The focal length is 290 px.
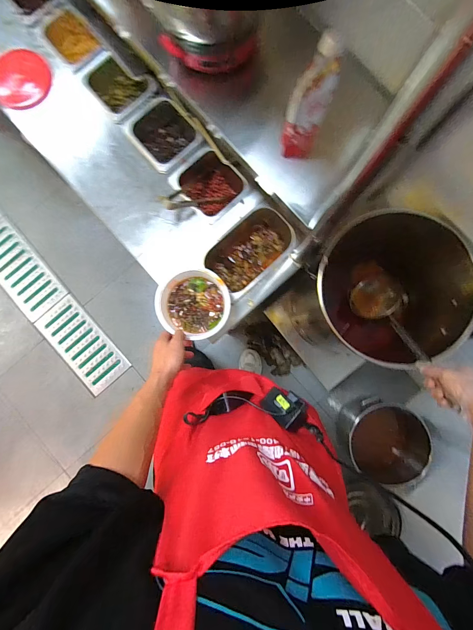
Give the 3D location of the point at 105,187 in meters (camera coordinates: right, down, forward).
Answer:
(-0.340, -0.331, 0.746)

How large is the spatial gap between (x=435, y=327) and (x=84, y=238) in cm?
155.1

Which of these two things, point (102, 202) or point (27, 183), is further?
point (27, 183)

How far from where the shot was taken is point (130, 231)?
0.749m

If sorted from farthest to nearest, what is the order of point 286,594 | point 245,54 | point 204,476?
1. point 245,54
2. point 204,476
3. point 286,594

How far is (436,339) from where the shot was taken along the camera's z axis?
76.3cm

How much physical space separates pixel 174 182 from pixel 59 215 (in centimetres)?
105.4

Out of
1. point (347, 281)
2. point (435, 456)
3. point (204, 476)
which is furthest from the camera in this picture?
point (435, 456)

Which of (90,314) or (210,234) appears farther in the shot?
(90,314)

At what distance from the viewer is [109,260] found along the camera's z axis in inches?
58.36

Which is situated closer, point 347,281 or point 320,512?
point 320,512

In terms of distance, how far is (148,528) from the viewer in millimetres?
276

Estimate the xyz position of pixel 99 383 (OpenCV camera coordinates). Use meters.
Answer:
(-0.702, 0.350, 1.471)

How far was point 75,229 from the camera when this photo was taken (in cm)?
147.9

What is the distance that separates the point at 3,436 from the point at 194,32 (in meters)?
1.841

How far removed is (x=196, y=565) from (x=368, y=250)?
2.934 ft

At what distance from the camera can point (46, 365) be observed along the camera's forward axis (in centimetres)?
146.1

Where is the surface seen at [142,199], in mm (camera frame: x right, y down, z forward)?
(-245, -300, 749)

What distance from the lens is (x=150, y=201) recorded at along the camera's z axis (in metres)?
0.751

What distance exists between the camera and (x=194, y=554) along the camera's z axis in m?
0.217

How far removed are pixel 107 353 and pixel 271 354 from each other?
2.773 feet

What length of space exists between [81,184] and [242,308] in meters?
0.529

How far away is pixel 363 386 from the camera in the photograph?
138.8 cm
